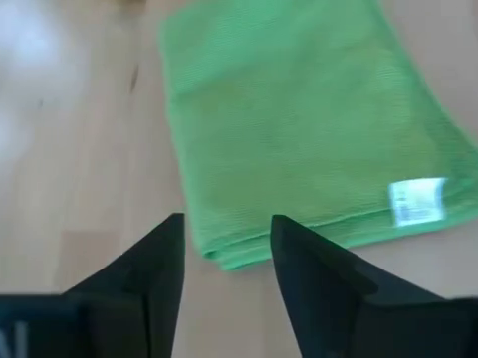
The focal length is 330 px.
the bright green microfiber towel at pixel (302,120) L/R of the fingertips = right
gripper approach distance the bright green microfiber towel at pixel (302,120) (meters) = 0.112
